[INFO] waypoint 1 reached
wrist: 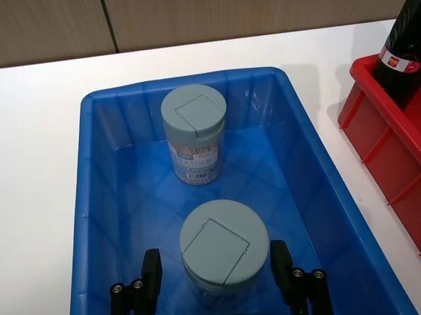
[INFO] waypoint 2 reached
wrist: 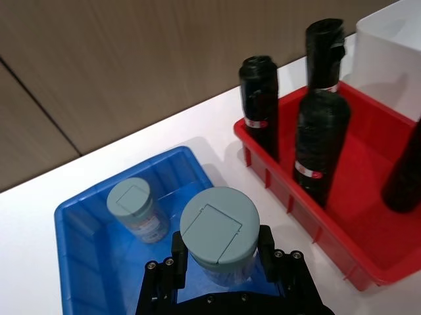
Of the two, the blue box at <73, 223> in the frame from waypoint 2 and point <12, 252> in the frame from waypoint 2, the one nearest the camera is the blue box at <73, 223> in the frame from waypoint 2.
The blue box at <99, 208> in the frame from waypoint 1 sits 7.7 inches from the camera.
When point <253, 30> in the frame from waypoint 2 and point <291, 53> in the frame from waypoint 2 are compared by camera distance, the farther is point <291, 53> in the frame from waypoint 2.
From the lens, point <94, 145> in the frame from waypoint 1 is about 8.5 inches away.
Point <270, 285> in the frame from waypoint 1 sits 8.7 inches from the camera.
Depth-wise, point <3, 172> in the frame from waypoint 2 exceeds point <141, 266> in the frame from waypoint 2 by 4.1 inches.
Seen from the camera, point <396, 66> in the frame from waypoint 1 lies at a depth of 9.3 inches.
